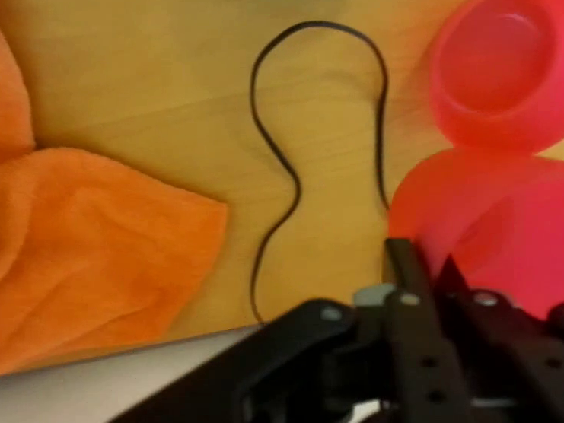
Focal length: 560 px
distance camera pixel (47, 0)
Approximately 37.2 cm.
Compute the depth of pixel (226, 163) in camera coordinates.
I'd estimate 43.7 cm.
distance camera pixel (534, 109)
That's 41.0 cm.
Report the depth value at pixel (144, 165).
43.5 cm or so.
